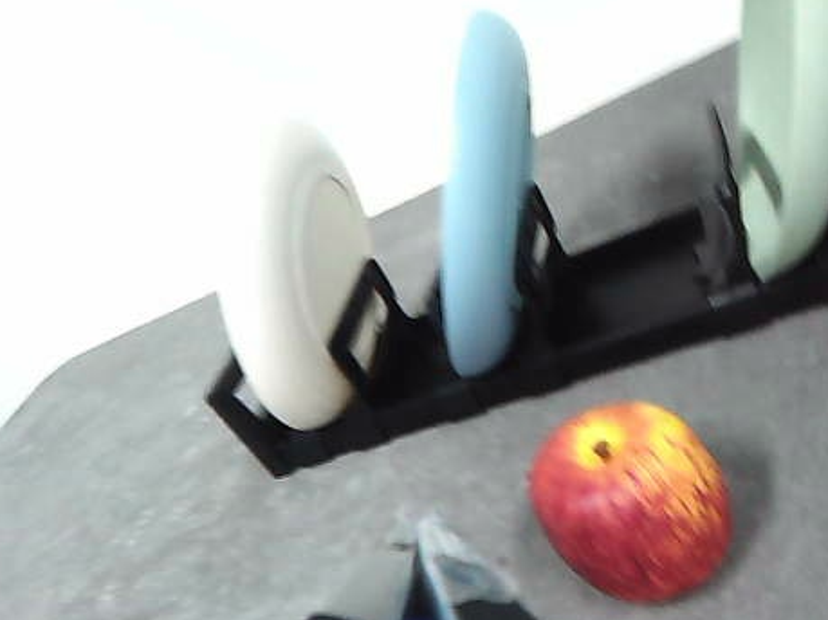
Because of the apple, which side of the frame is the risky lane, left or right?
right
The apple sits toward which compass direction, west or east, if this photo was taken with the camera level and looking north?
east
